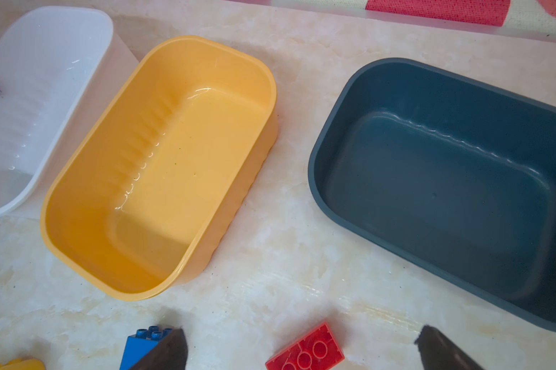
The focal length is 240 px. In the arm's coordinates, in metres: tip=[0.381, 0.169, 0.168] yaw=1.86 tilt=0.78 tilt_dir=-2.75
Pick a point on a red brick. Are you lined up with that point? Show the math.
Red brick: pixel (305, 361)
Where the gripper would land if lowered vertically: (316, 308)
Offset right in the image ≈ -0.011 m
Offset up in the image ≈ -0.040 m
Image right, in the arm's axes = (cos(yaw), sin(yaw)) = (cos(1.86), sin(1.86)) = (-0.285, 0.958)
Image up, in the arm's axes = (-sin(yaw), cos(yaw)) = (-0.958, -0.285)
Move = offset right · image right + offset up · image up = -0.011 · (-0.285, 0.958) + (-0.040) · (-0.958, -0.285) = (0.041, 0.001) m
Target = tip + move = (0.381, 0.169) + (0.041, 0.001) = (0.422, 0.170) m
Length of the move = √(0.041² + 0.001²) = 0.041 m
Lined up (within 0.02 m)? 0.041 ≥ 0.02, so no
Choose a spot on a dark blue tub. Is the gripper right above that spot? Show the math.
Dark blue tub: pixel (477, 193)
Where the gripper would land if lowered vertically: (316, 308)
Offset right in the image ≈ 0.169 m
Offset up in the image ≈ 0.104 m
Image right, in the arm's axes = (cos(yaw), sin(yaw)) = (cos(1.86), sin(1.86)) = (-0.285, 0.958)
Image up, in the arm's axes = (-sin(yaw), cos(yaw)) = (-0.958, -0.285)
Move = offset right · image right + offset up · image up = 0.169 · (-0.285, 0.958) + 0.104 · (-0.958, -0.285) = (-0.148, 0.132) m
Target = tip + move = (0.381, 0.169) + (-0.148, 0.132) = (0.233, 0.301) m
Length of the move = √((-0.148)² + 0.132²) = 0.198 m
Lined up (within 0.02 m)? 0.198 ≥ 0.02, so no
